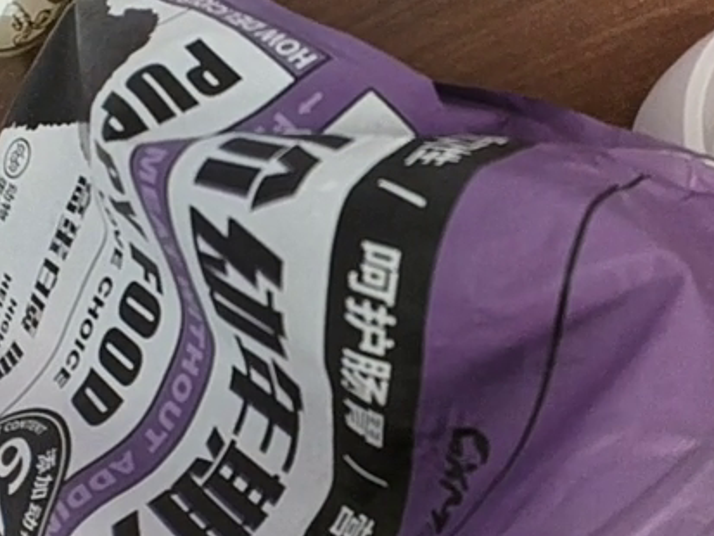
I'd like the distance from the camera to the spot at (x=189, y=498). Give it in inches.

Around 4.5 inches.

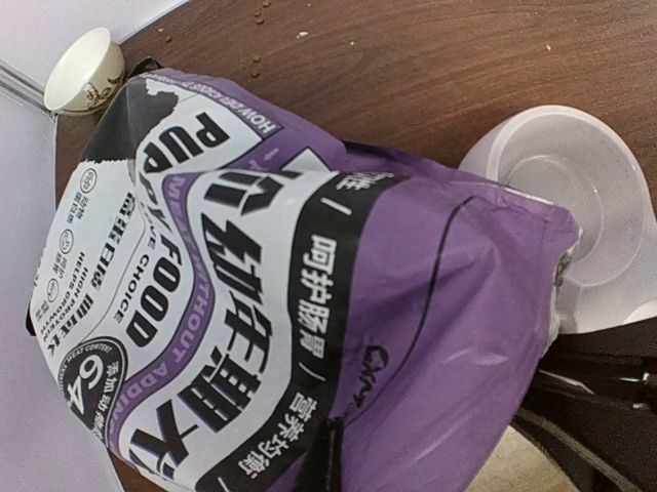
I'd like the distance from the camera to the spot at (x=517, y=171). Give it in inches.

Around 9.4 inches.

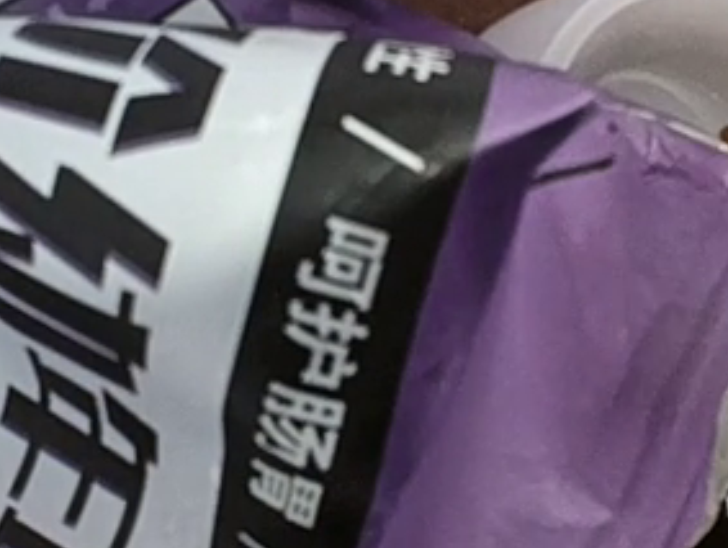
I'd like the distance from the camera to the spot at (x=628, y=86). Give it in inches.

Around 11.2 inches.

